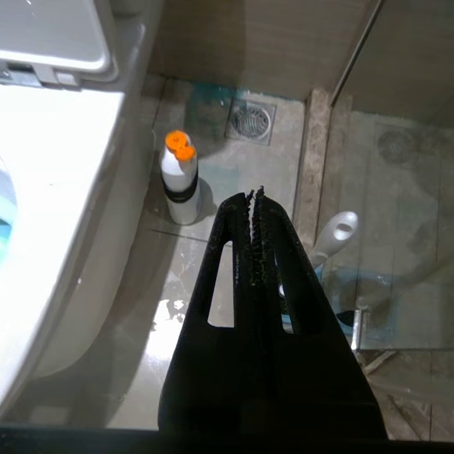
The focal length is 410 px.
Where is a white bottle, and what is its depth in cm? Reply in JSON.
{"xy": [178, 159], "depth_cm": 58.1}
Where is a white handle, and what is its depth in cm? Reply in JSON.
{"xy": [340, 229], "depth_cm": 37.4}
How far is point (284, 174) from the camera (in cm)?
86.0
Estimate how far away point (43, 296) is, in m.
0.38
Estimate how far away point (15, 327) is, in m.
0.37
